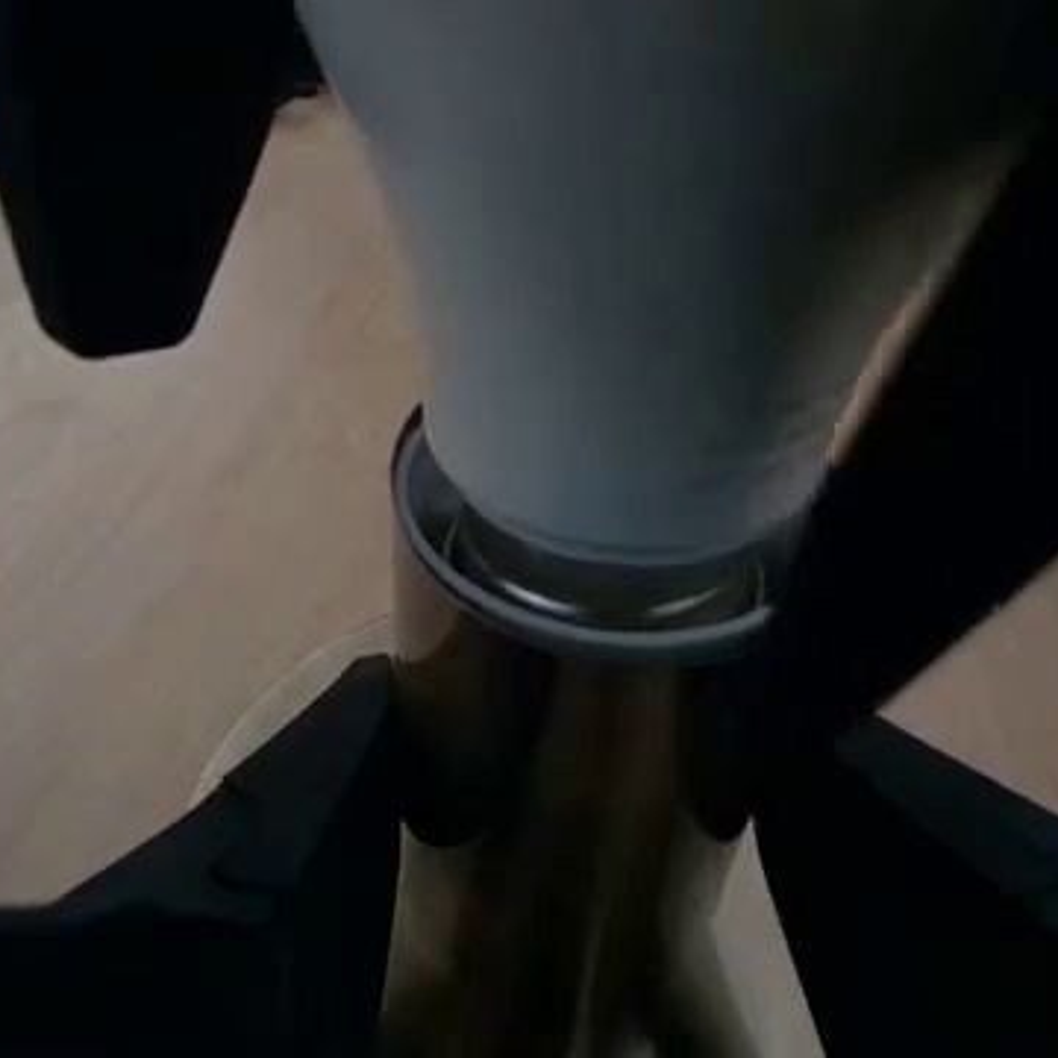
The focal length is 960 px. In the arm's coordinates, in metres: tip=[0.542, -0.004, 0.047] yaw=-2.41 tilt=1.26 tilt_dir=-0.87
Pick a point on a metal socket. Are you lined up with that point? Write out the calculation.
Metal socket: pixel (556, 750)
Where the gripper would land if it went straight down: (523, 924)
Offset right in the picture ≈ -0.006 m, ignoring height (the point only appears right of the landing spot because of the viewpoint)
Offset up in the picture ≈ -0.023 m, ignoring height (the point only appears above the landing spot because of the viewpoint)
Picture right, in the arm's axes = (cos(yaw), sin(yaw)) = (cos(-2.41), sin(-2.41)) = (-0.744, -0.668)
Picture up, in the arm's axes = (-sin(yaw), cos(yaw)) = (0.668, -0.744)
Move = offset right × picture right + offset up × picture up = -0.006 × (-0.744, -0.668) + (-0.023) × (0.668, -0.744) = (-0.011, 0.021) m
Goal = tip + move = (0.542, -0.004) + (-0.011, 0.021) = (0.531, 0.017) m
Distance to move = √((-0.011)² + 0.021²) = 0.024 m
Lined up (within 0.02 m)? 0.024 ≥ 0.02, so no
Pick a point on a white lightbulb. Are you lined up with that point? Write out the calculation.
White lightbulb: pixel (627, 265)
Where the gripper would land if it went straight down: (523, 924)
Offset right in the picture ≈ -0.009 m, ignoring height (the point only appears right of the landing spot because of the viewpoint)
Offset up in the picture ≈ -0.025 m, ignoring height (the point only appears above the landing spot because of the viewpoint)
Picture right, in the arm's axes = (cos(yaw), sin(yaw)) = (cos(-2.41), sin(-2.41)) = (-0.744, -0.668)
Picture up, in the arm's axes = (-sin(yaw), cos(yaw)) = (0.668, -0.744)
Move = offset right × picture right + offset up × picture up = -0.009 × (-0.744, -0.668) + (-0.025) × (0.668, -0.744) = (-0.010, 0.025) m
Goal = tip + move = (0.542, -0.004) + (-0.010, 0.025) = (0.532, 0.021) m
Distance to move = √((-0.010)² + 0.025²) = 0.027 m
Lined up (within 0.02 m)? 0.027 ≥ 0.02, so no
